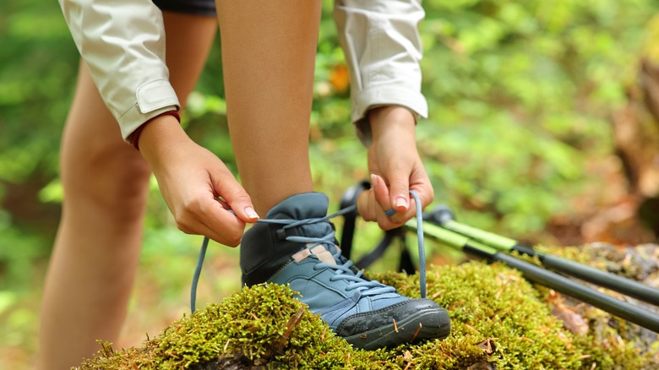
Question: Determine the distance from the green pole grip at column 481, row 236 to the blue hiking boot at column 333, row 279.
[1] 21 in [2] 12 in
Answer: [2] 12 in

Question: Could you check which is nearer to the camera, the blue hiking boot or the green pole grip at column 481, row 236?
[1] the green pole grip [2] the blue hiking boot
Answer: [2] the blue hiking boot

